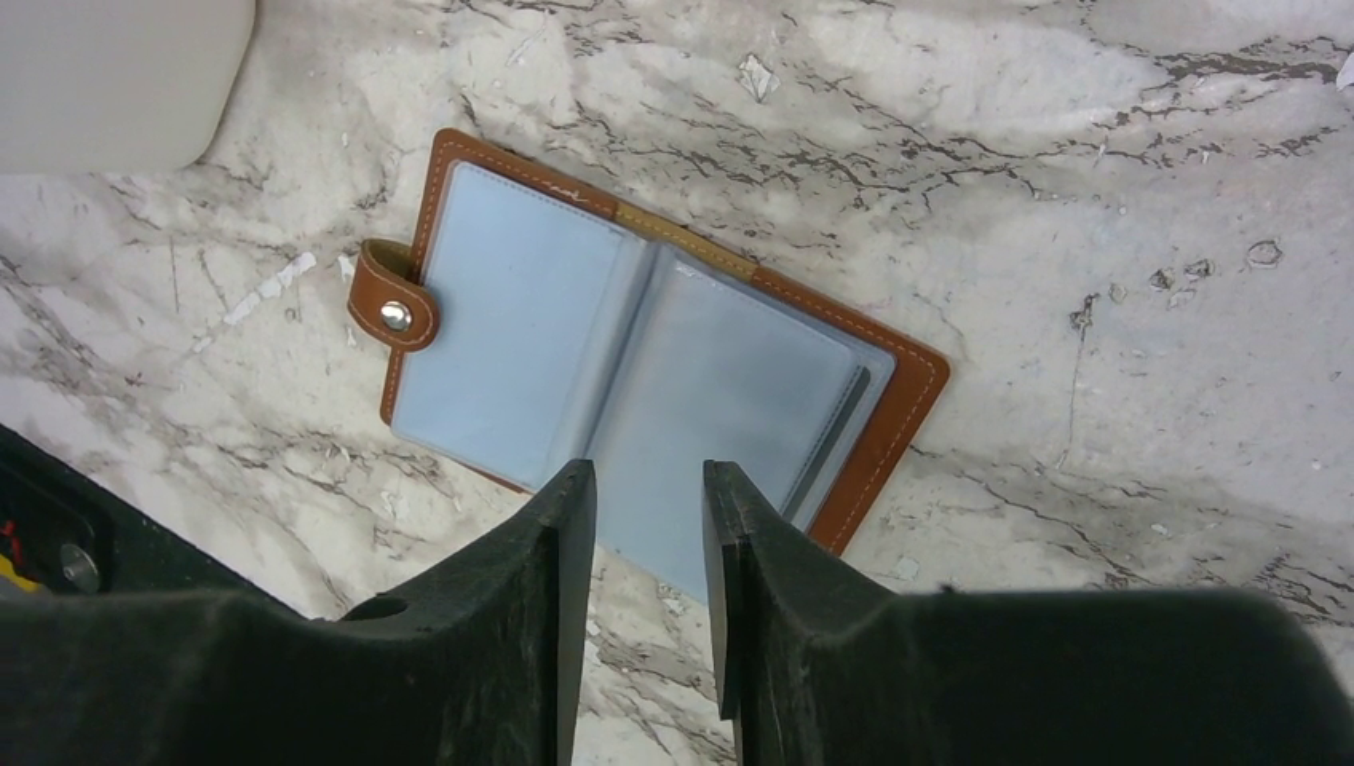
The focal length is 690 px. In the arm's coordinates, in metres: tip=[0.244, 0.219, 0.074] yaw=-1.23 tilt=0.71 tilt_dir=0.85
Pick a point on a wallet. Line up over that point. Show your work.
Wallet: at (599, 342)
Where the gripper would land: (723, 410)
Gap right in the image ≈ -0.039 m
Gap up in the image ≈ 0.016 m
Image right, in the arm's axes = (cos(yaw), sin(yaw)) = (cos(-1.23), sin(-1.23)) = (0.334, -0.942)
Image up, in the arm's axes = (-sin(yaw), cos(yaw)) = (0.942, 0.334)
Move = gap right × image right + gap up × image up = -0.039 × (0.334, -0.942) + 0.016 × (0.942, 0.334) = (0.002, 0.042) m
Goal = tip + move = (0.244, 0.219) + (0.002, 0.042) = (0.246, 0.261) m
Distance to move = √(0.002² + 0.042²) = 0.042 m
Lined up before moving (within 0.02 m)? 0.042 ≥ 0.02, so no
